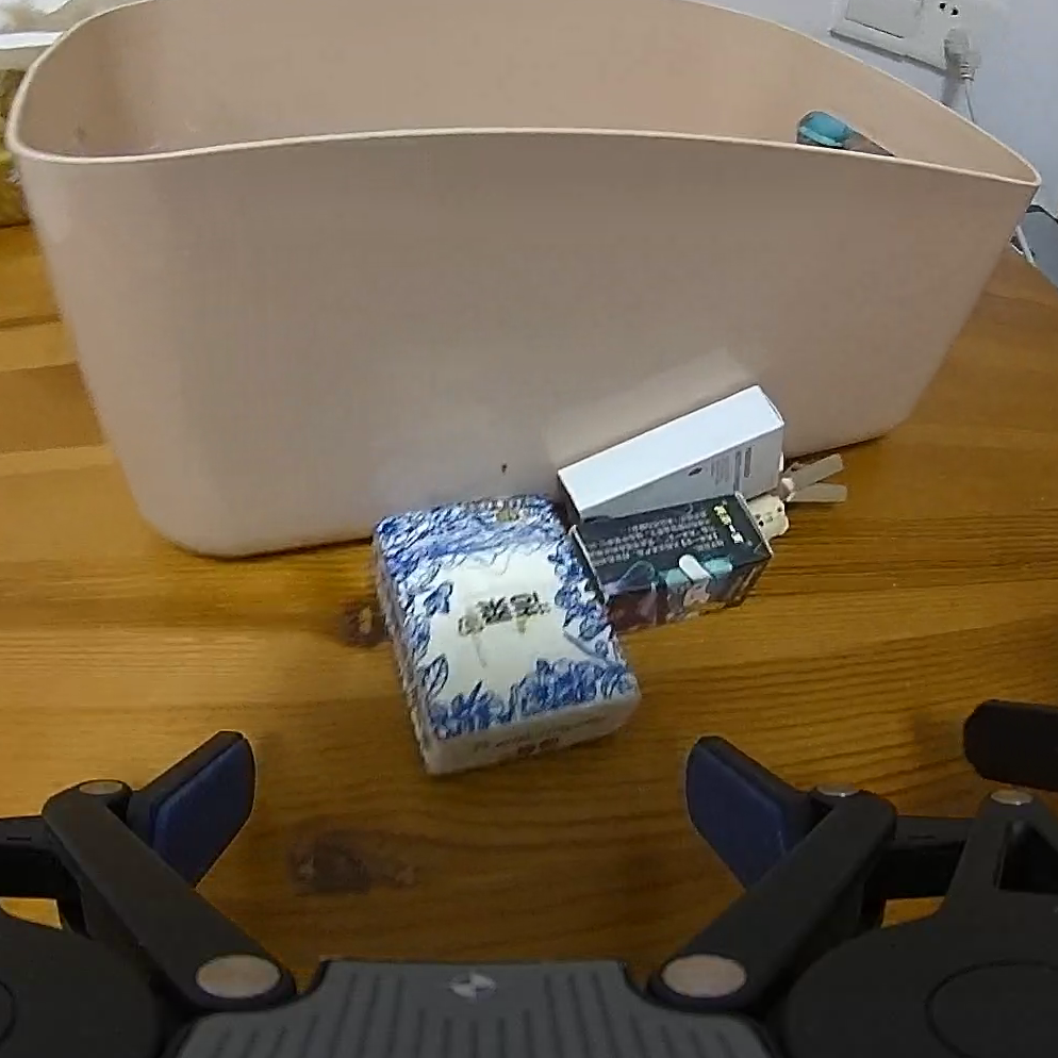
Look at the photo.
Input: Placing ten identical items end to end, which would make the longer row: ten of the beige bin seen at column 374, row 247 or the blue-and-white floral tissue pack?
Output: the beige bin
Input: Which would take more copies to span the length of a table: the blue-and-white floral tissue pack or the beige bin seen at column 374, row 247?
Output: the blue-and-white floral tissue pack
